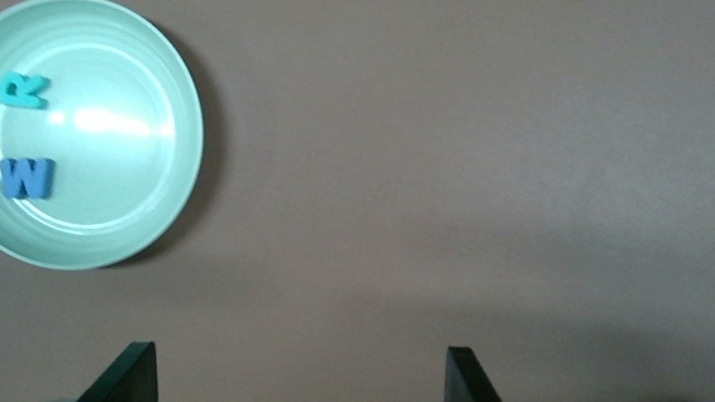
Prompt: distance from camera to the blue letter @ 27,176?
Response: About 37.0 cm

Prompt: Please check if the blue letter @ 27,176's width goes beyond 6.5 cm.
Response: No

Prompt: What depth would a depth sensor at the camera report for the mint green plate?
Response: About 37.3 cm

